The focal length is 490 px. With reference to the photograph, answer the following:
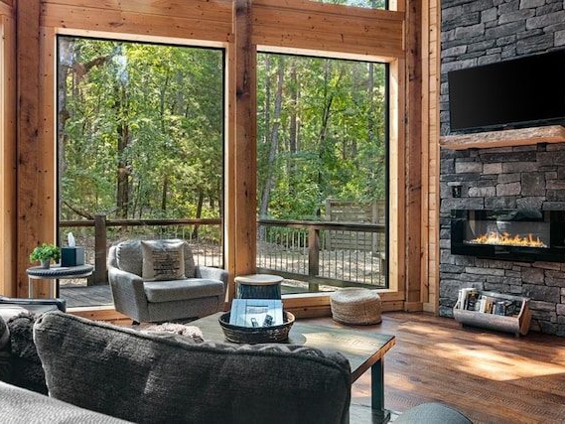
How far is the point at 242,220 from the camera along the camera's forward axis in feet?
16.7

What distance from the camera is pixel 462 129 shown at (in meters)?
5.01

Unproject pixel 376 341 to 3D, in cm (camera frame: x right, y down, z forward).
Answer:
(47, 64, 244)

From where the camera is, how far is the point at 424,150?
545cm

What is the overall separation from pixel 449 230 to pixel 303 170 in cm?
172

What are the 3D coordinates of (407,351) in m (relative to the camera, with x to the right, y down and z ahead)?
(1.02, 1.13, 3.98)

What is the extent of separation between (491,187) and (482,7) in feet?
6.06

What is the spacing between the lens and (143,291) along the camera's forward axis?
13.6ft

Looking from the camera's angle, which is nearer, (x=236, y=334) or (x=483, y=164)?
(x=236, y=334)

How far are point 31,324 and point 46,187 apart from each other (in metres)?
3.64

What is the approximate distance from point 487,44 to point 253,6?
7.92 ft

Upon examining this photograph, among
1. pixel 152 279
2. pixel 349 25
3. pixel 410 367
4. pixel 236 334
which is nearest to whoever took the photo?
pixel 236 334

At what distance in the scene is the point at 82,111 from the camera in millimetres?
4818

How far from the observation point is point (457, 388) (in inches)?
125

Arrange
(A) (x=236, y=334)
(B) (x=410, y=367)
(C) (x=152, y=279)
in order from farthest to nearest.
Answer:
(C) (x=152, y=279)
(B) (x=410, y=367)
(A) (x=236, y=334)

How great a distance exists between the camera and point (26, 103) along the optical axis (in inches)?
176

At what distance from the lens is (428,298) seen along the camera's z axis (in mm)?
5485

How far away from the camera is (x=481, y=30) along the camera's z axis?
5010 mm

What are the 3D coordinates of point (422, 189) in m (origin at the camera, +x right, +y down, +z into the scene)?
(1.57, -0.26, 5.47)

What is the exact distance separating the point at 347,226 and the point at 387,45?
209 centimetres

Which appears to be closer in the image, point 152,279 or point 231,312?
point 231,312

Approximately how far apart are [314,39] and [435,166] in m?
1.90

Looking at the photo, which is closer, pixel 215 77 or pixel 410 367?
pixel 410 367
